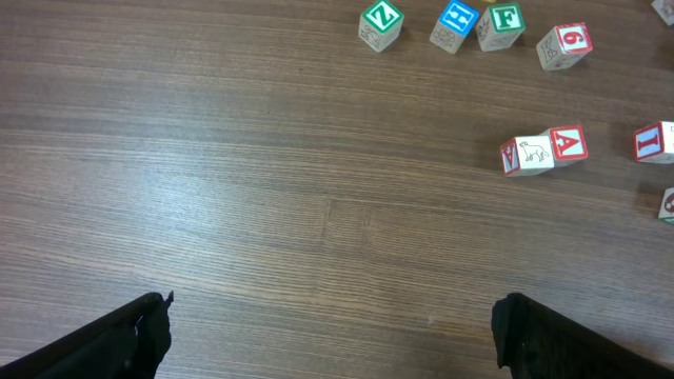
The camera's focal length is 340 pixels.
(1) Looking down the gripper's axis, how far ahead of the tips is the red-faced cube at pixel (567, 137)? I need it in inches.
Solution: 8.4
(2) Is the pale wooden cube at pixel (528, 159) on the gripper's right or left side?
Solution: right
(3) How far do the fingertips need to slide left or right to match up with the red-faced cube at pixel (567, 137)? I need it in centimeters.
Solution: right: 19.7
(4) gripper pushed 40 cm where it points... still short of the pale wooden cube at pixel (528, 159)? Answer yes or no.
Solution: No
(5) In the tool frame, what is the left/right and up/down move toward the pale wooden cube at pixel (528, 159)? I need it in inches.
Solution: right: 6.3 and down: 1.2
